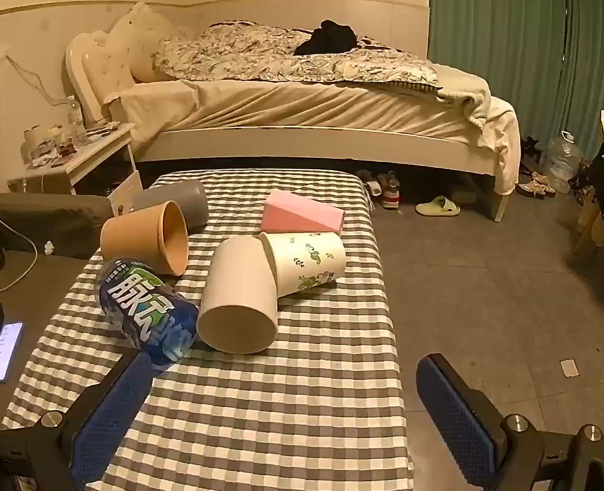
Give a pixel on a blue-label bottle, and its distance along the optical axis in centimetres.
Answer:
<147, 317>, 23.3 cm
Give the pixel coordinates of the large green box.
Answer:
Not in this picture
